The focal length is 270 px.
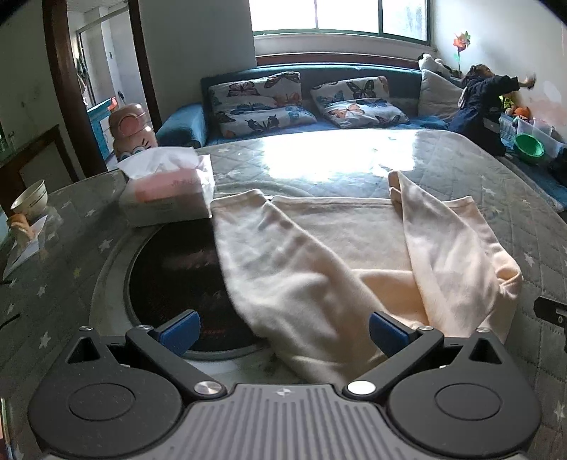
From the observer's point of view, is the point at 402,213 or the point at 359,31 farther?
the point at 359,31

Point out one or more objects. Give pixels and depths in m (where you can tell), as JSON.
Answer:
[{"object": "cream sweatshirt", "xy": [329, 247]}, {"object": "tissue box", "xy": [166, 191], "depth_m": 0.293}, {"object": "dark round inset", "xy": [170, 276], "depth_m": 0.266}]

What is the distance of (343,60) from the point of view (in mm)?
1802

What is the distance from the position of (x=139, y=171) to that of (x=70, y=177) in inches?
90.21

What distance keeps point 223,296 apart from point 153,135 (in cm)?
33.9

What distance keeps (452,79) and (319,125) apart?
1.451 meters

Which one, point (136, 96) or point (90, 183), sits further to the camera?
point (136, 96)

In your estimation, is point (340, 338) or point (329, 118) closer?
point (340, 338)

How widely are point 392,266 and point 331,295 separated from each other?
0.264 ft

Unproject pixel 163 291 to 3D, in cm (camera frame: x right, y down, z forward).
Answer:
(-12.7, 4.5, 25.1)

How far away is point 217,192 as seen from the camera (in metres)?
0.376

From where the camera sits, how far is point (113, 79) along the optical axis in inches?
106.47

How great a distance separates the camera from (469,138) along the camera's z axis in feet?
3.983

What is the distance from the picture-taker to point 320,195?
0.350 meters

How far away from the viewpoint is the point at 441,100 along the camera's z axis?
1590mm

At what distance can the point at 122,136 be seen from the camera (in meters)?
0.347

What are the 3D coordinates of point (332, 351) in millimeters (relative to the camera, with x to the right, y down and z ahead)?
(35, 77, 184)

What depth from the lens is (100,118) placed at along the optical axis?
7.361ft
